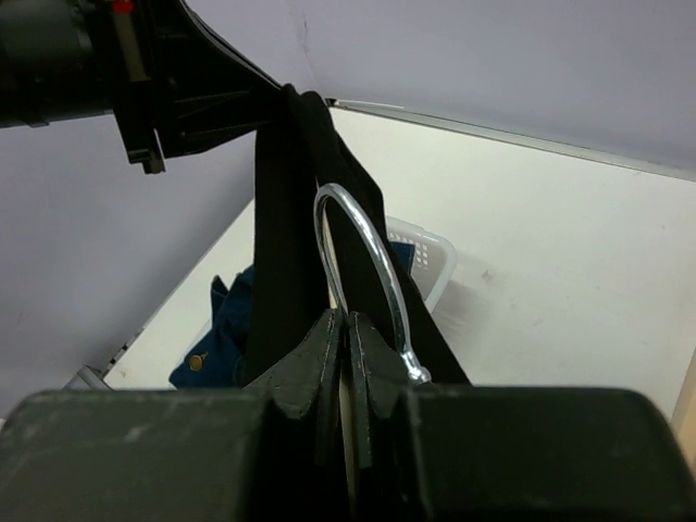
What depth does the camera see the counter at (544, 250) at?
61.1 centimetres
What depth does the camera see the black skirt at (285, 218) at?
22.4 centimetres
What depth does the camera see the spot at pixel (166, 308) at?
76.9 centimetres
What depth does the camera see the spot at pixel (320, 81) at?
96.1 centimetres
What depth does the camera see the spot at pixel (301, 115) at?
24.1 centimetres
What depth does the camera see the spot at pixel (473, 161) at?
74.2 centimetres
